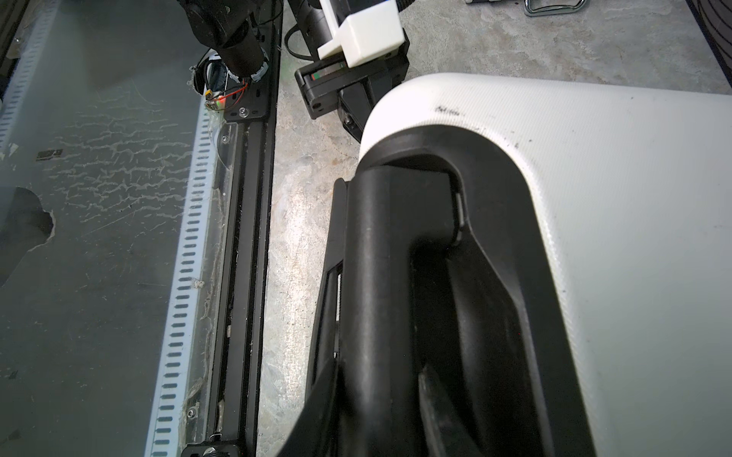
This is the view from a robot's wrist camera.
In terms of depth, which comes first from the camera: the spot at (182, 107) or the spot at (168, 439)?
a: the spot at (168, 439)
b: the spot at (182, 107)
a
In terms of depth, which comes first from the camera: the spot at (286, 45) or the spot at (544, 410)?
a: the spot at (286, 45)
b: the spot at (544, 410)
b
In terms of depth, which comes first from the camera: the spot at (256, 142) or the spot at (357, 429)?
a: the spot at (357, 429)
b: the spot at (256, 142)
a
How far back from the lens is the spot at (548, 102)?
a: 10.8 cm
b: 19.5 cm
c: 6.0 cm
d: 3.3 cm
a
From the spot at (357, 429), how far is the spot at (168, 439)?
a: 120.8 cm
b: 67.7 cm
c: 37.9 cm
c
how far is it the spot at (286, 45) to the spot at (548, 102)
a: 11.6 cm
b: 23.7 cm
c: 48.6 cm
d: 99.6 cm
c
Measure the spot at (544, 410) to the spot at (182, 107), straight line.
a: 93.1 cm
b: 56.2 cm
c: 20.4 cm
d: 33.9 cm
b
